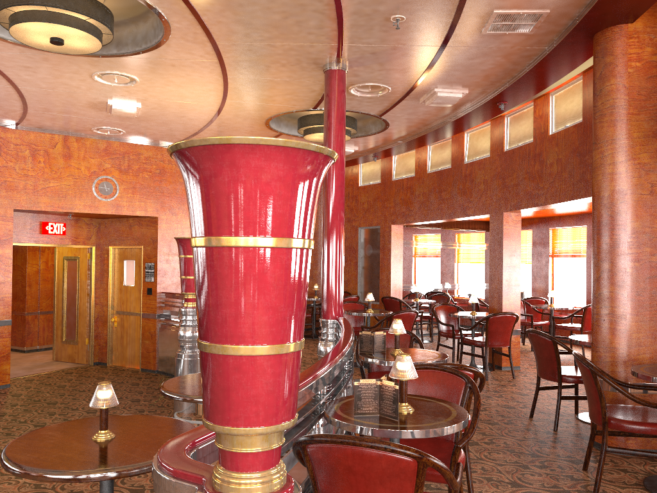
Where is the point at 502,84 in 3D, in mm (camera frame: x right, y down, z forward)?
(1767, -1730, 5791)

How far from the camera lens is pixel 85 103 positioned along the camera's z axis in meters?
6.71

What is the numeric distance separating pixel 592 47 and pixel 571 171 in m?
1.61

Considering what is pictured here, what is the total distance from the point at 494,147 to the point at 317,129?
2398mm

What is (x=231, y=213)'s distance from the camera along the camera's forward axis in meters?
1.17

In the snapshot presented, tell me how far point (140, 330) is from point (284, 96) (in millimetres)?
4759

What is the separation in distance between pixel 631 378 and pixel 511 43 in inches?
110

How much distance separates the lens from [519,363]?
7.44 meters

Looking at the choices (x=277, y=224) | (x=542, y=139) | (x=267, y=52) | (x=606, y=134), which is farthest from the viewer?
(x=542, y=139)

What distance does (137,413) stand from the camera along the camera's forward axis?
656 centimetres

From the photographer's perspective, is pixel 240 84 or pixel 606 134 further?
pixel 240 84

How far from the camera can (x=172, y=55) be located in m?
5.09

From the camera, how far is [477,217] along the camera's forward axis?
8238 mm

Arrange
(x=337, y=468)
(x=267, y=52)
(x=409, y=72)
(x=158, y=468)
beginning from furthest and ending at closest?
(x=409, y=72), (x=267, y=52), (x=337, y=468), (x=158, y=468)

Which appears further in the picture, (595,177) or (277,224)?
(595,177)

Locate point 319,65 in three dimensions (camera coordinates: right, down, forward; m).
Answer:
(-0.08, -1.76, 5.29)

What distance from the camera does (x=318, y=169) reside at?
1247 mm

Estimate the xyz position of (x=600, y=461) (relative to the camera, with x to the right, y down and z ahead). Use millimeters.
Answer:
(1650, 1256, 3447)

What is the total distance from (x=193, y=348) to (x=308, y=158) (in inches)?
210

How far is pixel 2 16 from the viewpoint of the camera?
4109mm

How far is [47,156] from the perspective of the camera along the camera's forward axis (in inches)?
318

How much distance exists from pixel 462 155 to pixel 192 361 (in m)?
4.89

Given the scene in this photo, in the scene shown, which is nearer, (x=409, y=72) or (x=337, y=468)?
(x=337, y=468)
